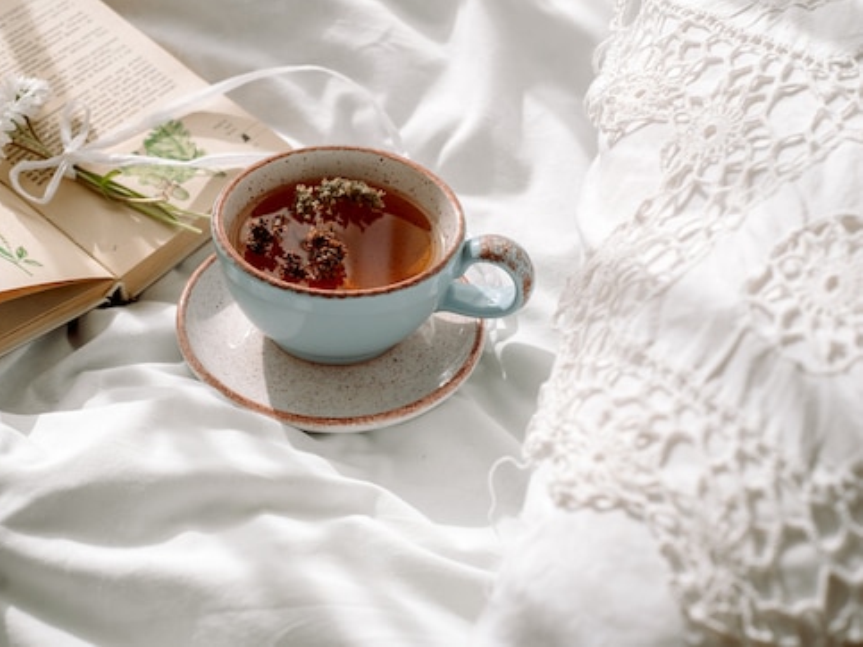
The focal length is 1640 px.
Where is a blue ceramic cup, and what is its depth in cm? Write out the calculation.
Position in the image: (361, 308)
Edge pixels: (215, 247), (529, 279)
Size in pixels = sqrt((529 - 215)^2 + (279 - 247)^2) = 316 px
Actual size: about 13.8 cm
Distance = focal length * actual size / size in pixels = 1640 * 13.8 / 316 = 71.6 cm
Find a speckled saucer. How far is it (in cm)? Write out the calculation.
Position in the image: (320, 383)
Edge pixels: (181, 344), (460, 383)
Size in pixels = sqrt((460 - 181)^2 + (383 - 344)^2) = 282 px
Actual size: about 12.6 cm
Distance = focal length * actual size / size in pixels = 1640 * 12.6 / 282 = 73.3 cm
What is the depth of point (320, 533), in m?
0.651
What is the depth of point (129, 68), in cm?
89.3
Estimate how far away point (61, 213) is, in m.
0.819
